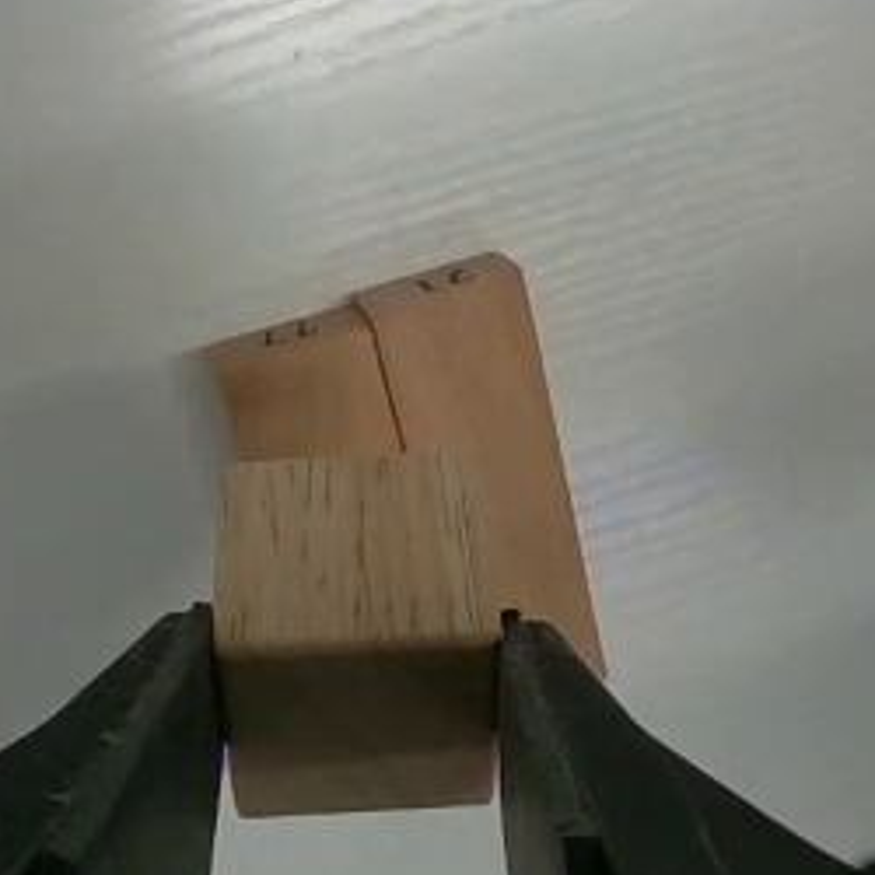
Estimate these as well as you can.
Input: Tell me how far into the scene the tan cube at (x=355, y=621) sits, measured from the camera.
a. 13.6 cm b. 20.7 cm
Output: a
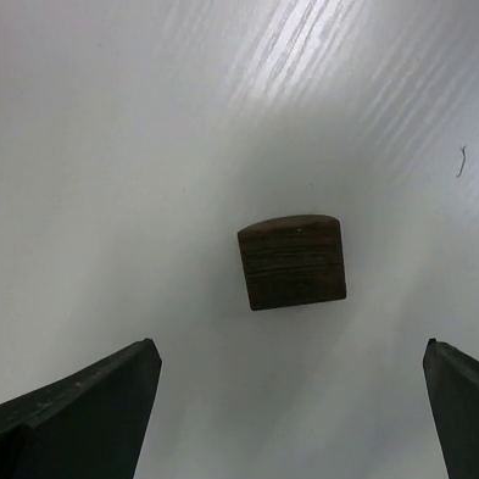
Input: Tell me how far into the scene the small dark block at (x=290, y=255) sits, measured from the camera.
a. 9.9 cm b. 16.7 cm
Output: b
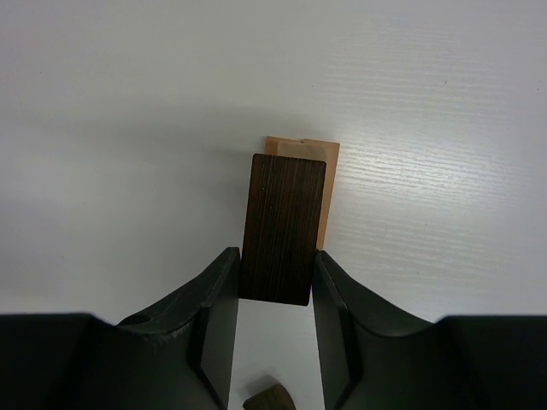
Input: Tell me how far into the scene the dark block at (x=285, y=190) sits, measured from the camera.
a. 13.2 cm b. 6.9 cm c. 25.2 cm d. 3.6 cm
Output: a
